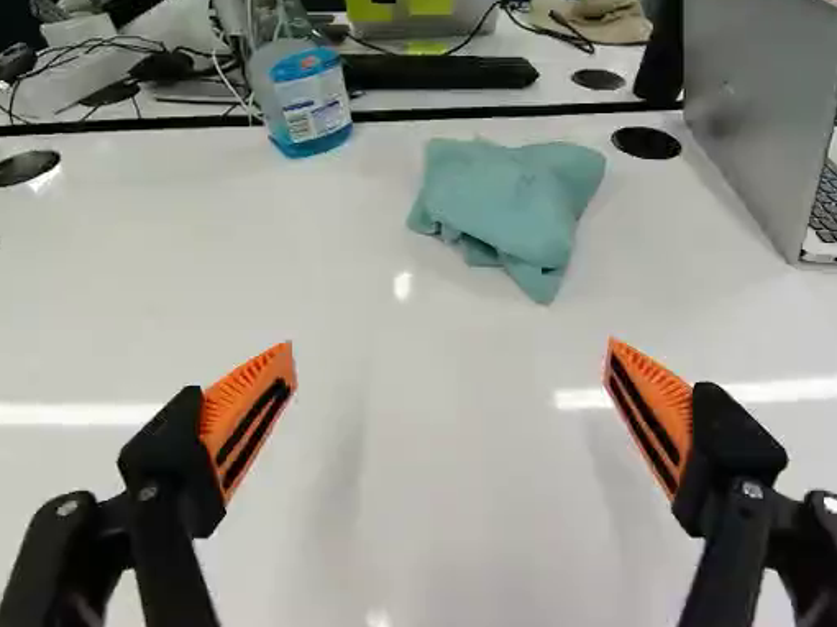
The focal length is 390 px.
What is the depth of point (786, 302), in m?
0.333
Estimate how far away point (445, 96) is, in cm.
64.3
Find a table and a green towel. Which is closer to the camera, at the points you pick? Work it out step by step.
Table: at (430, 450), depth ≈ 24.9 cm
Green towel: at (516, 205), depth ≈ 35.6 cm
Comparison: 24.9 < 35.6
Closer: table
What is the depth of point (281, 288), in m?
0.349
